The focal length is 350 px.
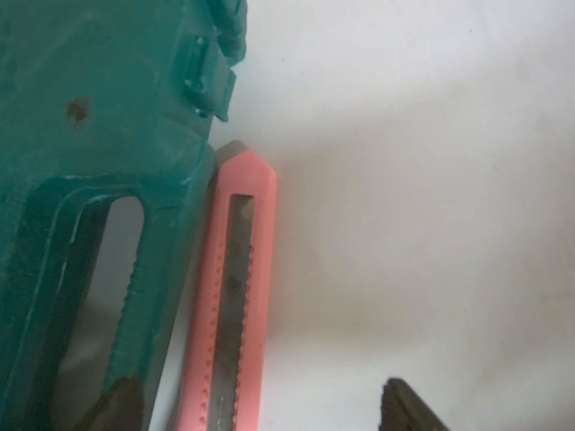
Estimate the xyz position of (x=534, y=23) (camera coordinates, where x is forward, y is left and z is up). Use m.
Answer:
(0.141, -0.095, 0.070)

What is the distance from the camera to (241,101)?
0.141 m

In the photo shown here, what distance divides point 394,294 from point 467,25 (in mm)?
103

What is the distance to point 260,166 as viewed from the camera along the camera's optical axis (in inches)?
5.14

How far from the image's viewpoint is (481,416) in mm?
133

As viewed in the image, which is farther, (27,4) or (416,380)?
(416,380)

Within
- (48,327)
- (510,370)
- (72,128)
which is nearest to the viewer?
(72,128)

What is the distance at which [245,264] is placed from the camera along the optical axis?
128mm

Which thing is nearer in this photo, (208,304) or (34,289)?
(34,289)

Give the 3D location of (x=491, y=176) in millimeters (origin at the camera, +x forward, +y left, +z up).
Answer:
(137, -75, 14)

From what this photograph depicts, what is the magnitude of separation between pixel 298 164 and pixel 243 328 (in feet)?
0.202

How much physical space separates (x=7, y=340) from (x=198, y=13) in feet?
0.334

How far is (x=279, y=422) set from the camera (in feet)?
0.438

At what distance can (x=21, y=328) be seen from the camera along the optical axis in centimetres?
9.8

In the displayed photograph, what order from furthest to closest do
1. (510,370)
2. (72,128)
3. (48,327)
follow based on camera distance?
(510,370)
(48,327)
(72,128)

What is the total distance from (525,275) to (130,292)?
13.6 centimetres

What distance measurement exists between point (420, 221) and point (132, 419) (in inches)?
4.39

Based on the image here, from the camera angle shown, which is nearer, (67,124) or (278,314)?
(67,124)

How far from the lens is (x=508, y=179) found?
137 millimetres

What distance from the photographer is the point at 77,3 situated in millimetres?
88

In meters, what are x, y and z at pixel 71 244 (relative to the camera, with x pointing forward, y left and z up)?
(0.110, 0.071, -0.009)

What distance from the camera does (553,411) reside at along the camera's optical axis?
5.24 inches

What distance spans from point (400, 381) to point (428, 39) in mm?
119
